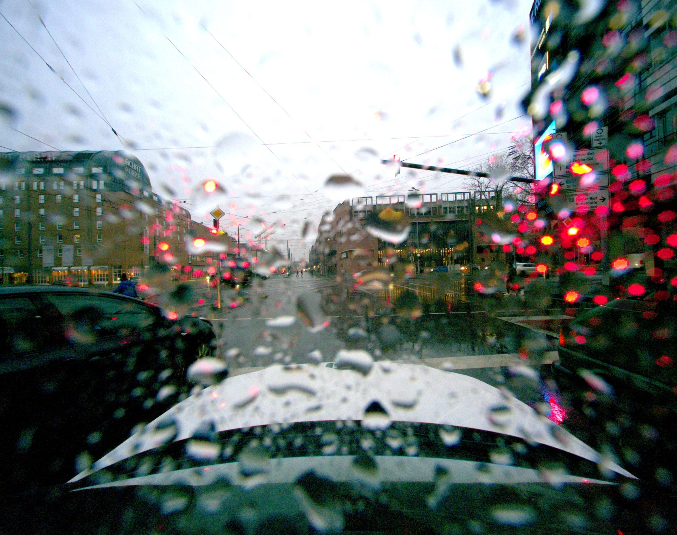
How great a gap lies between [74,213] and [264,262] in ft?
221

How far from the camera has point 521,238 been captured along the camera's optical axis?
13246 mm

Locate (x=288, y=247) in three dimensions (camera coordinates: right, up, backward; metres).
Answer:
(-12.48, 4.12, -57.43)

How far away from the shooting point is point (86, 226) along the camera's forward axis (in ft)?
172

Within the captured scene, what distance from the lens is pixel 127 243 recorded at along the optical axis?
2115 inches

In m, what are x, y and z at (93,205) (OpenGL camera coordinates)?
(-51.97, 12.29, -52.62)

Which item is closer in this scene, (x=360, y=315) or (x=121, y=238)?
(x=360, y=315)

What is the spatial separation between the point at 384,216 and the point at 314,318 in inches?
2432

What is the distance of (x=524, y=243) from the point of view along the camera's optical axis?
13126 mm

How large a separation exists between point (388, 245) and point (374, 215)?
8931 mm

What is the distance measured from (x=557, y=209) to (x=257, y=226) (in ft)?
46.1

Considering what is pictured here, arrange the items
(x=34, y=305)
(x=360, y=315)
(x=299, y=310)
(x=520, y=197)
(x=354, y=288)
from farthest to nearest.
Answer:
(x=354, y=288) > (x=520, y=197) > (x=299, y=310) > (x=360, y=315) > (x=34, y=305)

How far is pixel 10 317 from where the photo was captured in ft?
5.87

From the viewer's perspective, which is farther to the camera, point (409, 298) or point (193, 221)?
point (409, 298)

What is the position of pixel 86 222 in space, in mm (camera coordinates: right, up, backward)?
(-53096, 8802, -52463)

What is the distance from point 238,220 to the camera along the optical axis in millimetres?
10912

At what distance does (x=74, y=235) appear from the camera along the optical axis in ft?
172

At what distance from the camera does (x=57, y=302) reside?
6.48ft

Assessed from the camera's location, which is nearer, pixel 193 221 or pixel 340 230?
pixel 193 221

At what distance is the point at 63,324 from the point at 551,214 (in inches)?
650

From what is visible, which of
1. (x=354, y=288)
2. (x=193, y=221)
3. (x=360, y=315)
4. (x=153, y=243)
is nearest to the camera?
(x=360, y=315)

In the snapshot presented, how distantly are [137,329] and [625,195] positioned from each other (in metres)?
17.2

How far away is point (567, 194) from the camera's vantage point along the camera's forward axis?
39.3 feet
